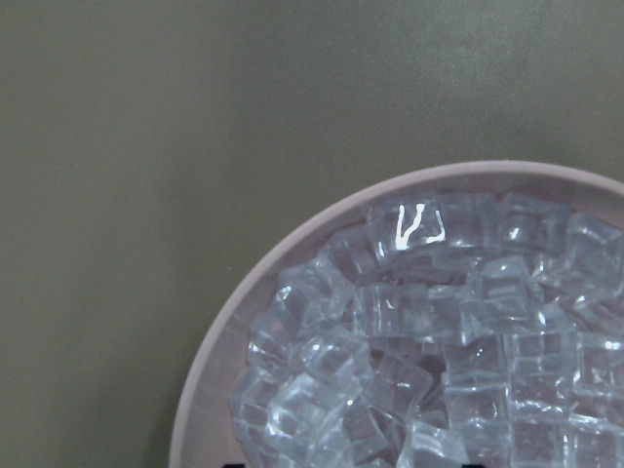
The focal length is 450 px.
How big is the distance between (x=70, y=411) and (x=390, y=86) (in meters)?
0.238

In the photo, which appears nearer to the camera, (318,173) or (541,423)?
(541,423)

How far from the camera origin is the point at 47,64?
0.760 ft

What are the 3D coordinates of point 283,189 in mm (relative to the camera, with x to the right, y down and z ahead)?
(-15, -22, 233)

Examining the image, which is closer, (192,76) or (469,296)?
(469,296)

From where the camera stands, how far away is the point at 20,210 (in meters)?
0.234

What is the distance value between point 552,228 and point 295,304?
0.094 m

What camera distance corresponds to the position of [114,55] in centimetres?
23.1

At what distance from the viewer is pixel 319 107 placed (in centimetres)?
23.1

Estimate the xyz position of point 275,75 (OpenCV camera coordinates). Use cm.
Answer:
(-1.9, -8.1, 23.1)

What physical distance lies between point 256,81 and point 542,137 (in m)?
0.149

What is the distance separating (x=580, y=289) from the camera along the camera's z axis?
0.165 metres

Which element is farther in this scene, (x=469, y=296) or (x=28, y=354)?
(x=28, y=354)

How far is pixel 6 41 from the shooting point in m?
0.232

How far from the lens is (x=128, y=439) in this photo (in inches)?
9.33

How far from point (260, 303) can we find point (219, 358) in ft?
0.074

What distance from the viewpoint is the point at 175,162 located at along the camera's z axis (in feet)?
0.764

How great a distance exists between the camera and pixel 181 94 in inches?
9.13

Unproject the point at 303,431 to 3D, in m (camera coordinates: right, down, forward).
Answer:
(-0.004, 0.078, 0.176)

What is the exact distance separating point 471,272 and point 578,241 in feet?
0.123

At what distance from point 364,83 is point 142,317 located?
0.167 m
